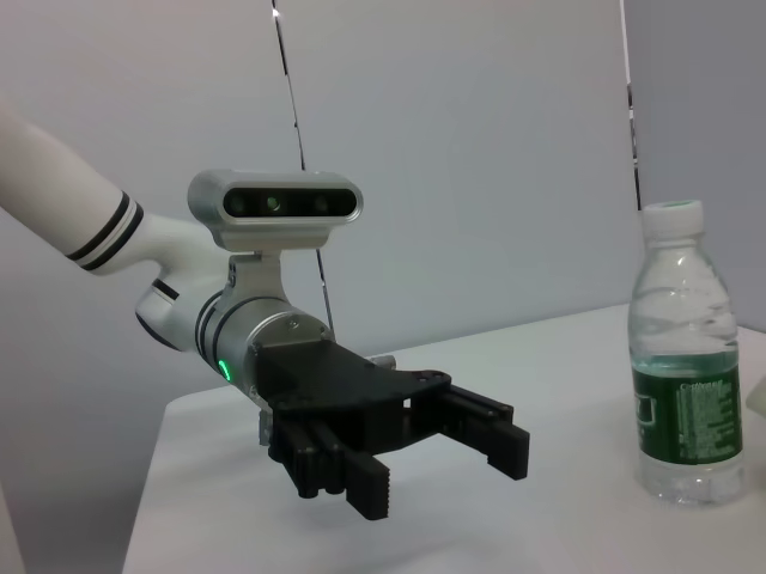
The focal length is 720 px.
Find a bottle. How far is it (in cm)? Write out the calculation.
Location: (685, 360)
Opposite edges: (675, 203), (692, 502)
Span in the image = √((692 − 675)² + (502 − 203)²) = 299 px
Physical span ≈ 17.5 cm
Depth = focal length × physical span ÷ span in the image = 720 × 17.5 ÷ 299 = 42.1 cm
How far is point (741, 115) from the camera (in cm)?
69.4
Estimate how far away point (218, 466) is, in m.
0.598
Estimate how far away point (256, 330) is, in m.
0.409
